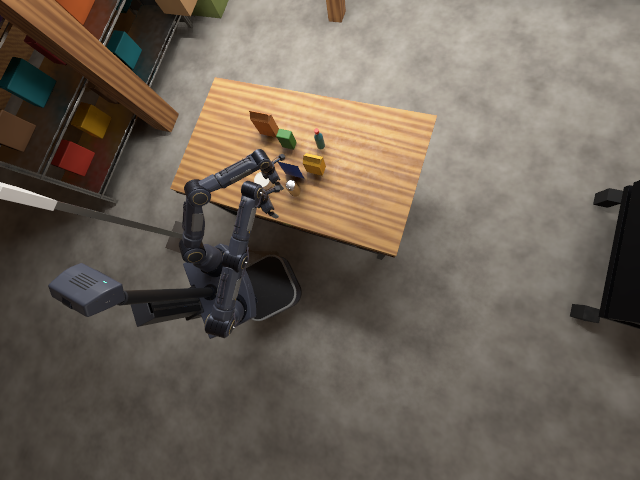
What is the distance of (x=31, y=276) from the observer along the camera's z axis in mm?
2831

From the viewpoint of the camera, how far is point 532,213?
2.065 metres

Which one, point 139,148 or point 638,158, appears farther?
point 139,148

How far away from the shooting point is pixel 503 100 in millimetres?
2257

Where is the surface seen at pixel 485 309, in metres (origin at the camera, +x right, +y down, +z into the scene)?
(1.338, 0.562, 2.008)

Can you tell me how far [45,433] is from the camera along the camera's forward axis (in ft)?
8.145

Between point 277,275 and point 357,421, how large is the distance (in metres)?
1.360

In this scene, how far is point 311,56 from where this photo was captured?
2.681m

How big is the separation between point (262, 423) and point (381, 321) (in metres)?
1.359

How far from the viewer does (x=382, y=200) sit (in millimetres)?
1485

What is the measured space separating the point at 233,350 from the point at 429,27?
12.131ft

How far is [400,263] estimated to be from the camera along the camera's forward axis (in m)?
2.177

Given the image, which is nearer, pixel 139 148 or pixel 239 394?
pixel 239 394

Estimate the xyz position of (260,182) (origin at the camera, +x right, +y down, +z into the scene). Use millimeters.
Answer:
(-375, -362, 1565)

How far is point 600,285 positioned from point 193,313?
2897 millimetres

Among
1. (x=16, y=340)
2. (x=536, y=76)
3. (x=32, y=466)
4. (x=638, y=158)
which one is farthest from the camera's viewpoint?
(x=16, y=340)

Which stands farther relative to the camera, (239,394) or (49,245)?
(49,245)

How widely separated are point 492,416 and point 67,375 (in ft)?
12.972

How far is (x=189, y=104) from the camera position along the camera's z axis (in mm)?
2853

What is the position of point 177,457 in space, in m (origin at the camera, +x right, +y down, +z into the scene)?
(-1.278, 1.950, 2.227)

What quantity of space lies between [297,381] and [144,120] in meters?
3.123

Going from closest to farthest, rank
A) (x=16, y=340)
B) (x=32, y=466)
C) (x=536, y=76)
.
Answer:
(x=536, y=76) < (x=32, y=466) < (x=16, y=340)

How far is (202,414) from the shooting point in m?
2.252
